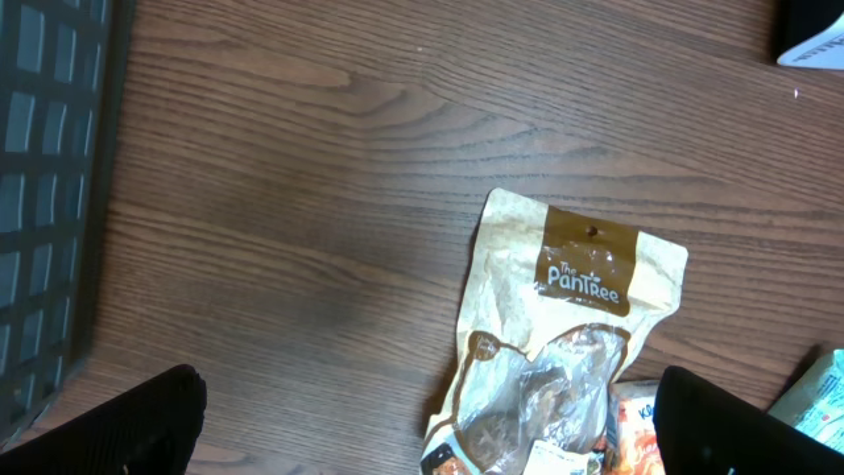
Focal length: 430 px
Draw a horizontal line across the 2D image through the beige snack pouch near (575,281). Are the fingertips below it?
yes
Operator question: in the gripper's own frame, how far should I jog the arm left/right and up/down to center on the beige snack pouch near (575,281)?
4.0 in to the right and 3.1 in down
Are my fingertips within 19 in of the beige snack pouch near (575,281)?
yes
